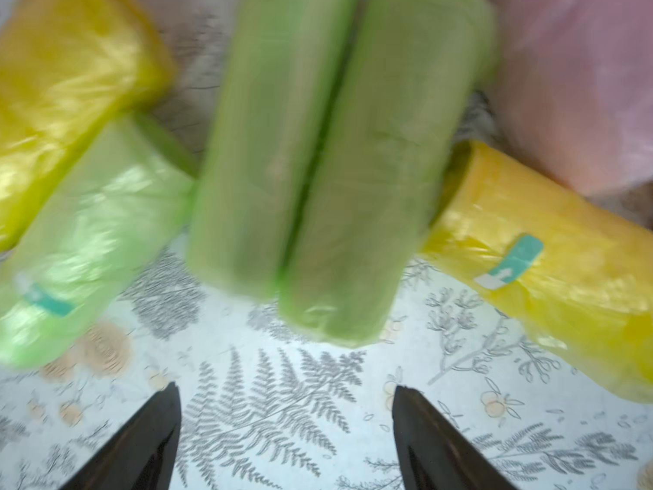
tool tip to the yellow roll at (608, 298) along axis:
38 millimetres
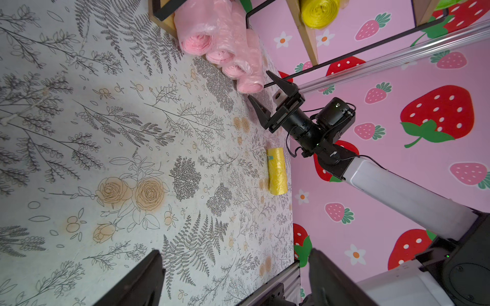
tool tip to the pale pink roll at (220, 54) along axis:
288 millimetres
